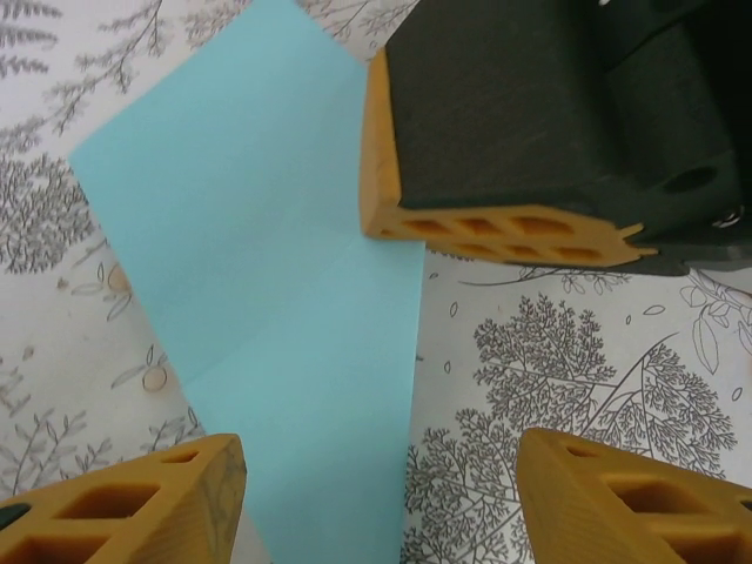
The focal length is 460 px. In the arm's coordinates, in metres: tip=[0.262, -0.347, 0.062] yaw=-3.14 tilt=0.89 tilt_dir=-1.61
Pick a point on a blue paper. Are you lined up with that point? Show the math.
Blue paper: pixel (220, 182)
Where the gripper would land if lowered vertically: (374, 468)
Error right in the picture ≈ -0.050 m
Error up in the picture ≈ 0.086 m
Picture right, in the arm's axes = (cos(yaw), sin(yaw)) = (cos(-3.14), sin(-3.14)) = (-1.000, -0.002)
Picture up, in the arm's axes = (-sin(yaw), cos(yaw)) = (0.002, -1.000)
Move = error right · picture right + error up · picture up = -0.050 · (-1.000, -0.002) + 0.086 · (0.002, -1.000) = (0.050, -0.086) m
New position = tip + move = (0.262, -0.347) + (0.050, -0.086) = (0.312, -0.433) m
Distance to move = √(0.050² + (-0.086)²) = 0.099 m
Lined up (within 0.02 m)? 0.099 ≥ 0.02, so no
